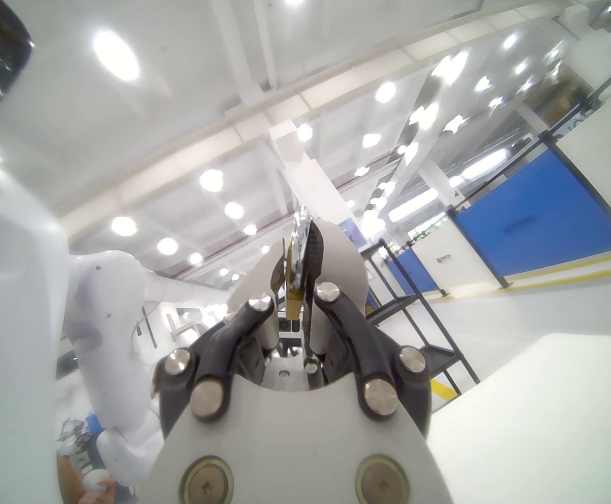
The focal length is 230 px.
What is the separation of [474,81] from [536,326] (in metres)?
4.14

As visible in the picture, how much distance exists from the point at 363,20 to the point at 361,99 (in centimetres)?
95.6

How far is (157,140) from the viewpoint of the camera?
2676 mm

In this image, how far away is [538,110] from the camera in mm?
4444

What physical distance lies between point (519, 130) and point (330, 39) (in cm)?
523.0

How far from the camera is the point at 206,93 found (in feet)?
8.20

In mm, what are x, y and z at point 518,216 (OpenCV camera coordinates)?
(2055, -237, 2068)

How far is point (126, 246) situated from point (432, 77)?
5.72 meters

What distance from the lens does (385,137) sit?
4.36 m

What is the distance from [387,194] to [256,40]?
431.6 cm

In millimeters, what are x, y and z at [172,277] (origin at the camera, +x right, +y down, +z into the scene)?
(-2901, 798, 5065)

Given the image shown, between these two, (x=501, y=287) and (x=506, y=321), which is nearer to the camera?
(x=506, y=321)

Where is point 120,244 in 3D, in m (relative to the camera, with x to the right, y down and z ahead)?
(-2.866, 0.043, 3.503)

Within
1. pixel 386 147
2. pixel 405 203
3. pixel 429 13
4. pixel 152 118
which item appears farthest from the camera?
pixel 405 203

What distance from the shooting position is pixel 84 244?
122.38 inches

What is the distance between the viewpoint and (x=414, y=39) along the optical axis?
9.314 feet

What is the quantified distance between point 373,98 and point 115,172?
12.148 ft

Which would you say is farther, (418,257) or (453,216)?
(418,257)

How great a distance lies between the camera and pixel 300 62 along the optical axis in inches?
105.08

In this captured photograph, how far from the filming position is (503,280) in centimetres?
250.0

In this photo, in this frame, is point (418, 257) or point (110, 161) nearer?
point (110, 161)

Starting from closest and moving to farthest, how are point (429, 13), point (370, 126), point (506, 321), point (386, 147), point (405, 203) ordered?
point (506, 321), point (429, 13), point (370, 126), point (386, 147), point (405, 203)

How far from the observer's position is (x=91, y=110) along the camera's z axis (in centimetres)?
207.0
